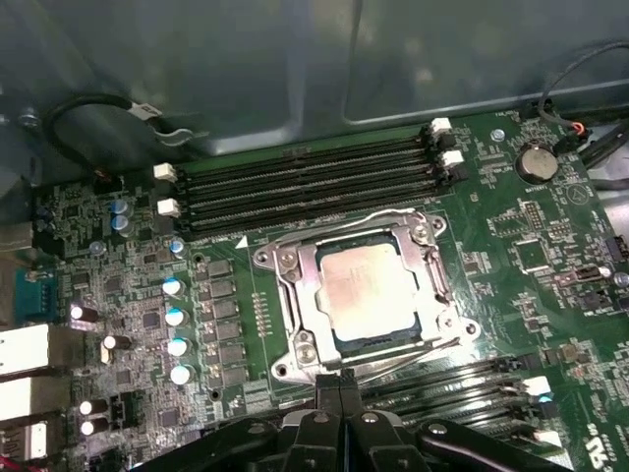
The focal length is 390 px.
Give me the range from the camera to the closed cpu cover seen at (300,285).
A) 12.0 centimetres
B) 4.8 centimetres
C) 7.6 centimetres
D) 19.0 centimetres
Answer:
D
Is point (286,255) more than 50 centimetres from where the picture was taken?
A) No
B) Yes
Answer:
A
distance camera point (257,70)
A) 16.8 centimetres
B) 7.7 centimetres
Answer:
A
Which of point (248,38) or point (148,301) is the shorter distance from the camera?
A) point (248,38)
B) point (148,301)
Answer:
A
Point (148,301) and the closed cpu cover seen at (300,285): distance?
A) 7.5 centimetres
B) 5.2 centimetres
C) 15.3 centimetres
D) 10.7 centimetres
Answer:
A
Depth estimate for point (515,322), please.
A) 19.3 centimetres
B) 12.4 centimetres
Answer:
A
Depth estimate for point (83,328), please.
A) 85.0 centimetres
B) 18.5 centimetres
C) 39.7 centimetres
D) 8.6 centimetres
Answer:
B
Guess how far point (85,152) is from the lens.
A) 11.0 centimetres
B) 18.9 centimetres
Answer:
B
